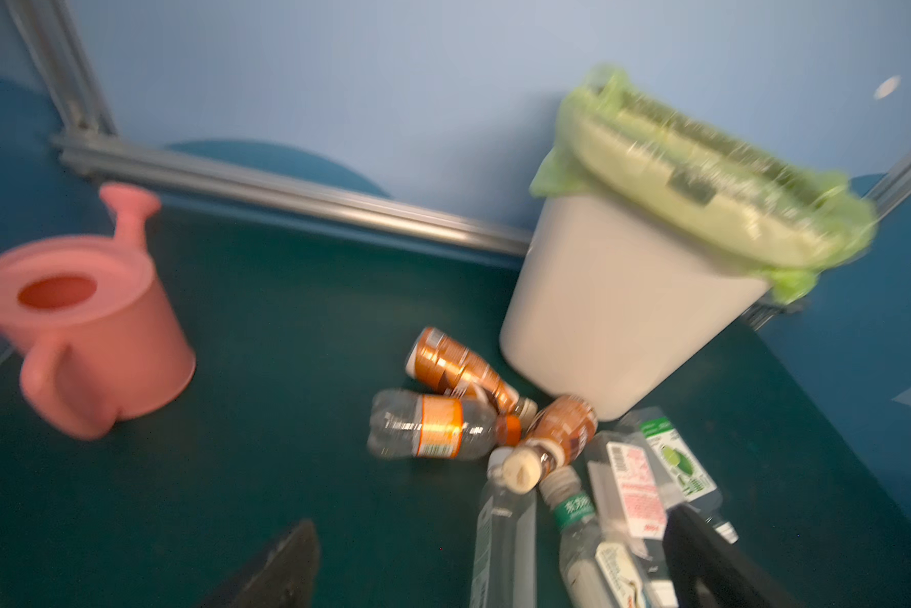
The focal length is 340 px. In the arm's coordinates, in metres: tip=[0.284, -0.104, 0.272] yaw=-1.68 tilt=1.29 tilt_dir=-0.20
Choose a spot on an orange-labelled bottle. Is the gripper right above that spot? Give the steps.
Orange-labelled bottle: pixel (430, 426)
Spot straight below the gripper: below the image
Gap right in the image ≈ 0.009 m
Gap up in the image ≈ 0.143 m
Image right, in the arm's axes = (cos(yaw), sin(yaw)) = (cos(-1.68), sin(-1.68)) = (-0.109, -0.994)
Image up, in the arm's axes = (-sin(yaw), cos(yaw)) = (0.994, -0.109)
Move = gap right * image right + gap up * image up = 0.009 * (-0.109, -0.994) + 0.143 * (0.994, -0.109) = (0.141, -0.025) m
New position = tip + move = (0.284, -0.104) + (0.141, -0.025) = (0.425, -0.129) m
Length of the move = sqrt(0.141^2 + (-0.025)^2) = 0.143 m
Lined up (within 0.02 m)? 0.143 >= 0.02, so no
